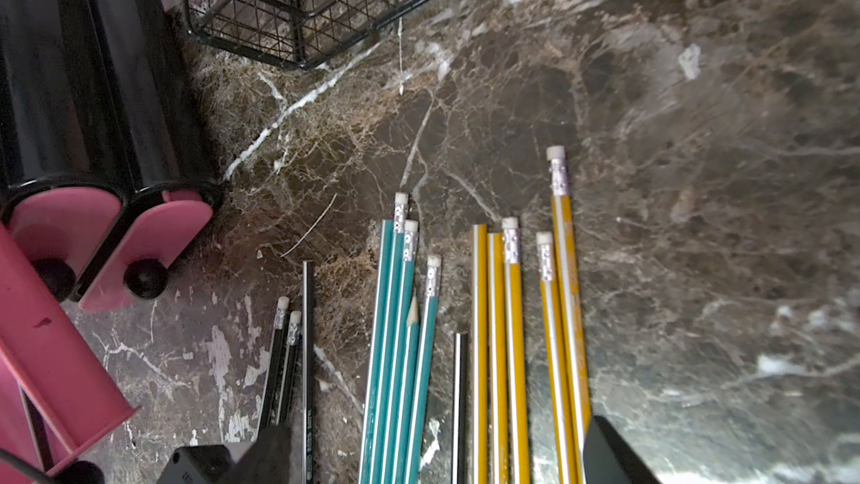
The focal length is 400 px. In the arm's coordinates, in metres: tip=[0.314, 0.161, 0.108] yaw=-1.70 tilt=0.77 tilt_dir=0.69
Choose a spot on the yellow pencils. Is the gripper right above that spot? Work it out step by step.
Yellow pencils: pixel (500, 358)
Going straight down, the gripper lands at: (550, 357)
Gap right in the image ≈ -0.023 m
Gap up in the image ≈ -0.005 m
Image right, in the arm's axes = (cos(yaw), sin(yaw)) = (cos(-1.70), sin(-1.70)) = (-0.129, -0.992)
Image up, in the arm's axes = (-sin(yaw), cos(yaw)) = (0.992, -0.129)
Move = gap right × image right + gap up × image up = -0.023 × (-0.129, -0.992) + (-0.005) × (0.992, -0.129) = (-0.002, 0.023) m
Target = tip + move = (0.314, 0.161) + (-0.002, 0.023) = (0.312, 0.184) m
Length of the move = √((-0.002)² + 0.023²) = 0.023 m
Lined up (within 0.02 m)? 0.023 ≥ 0.02, so no
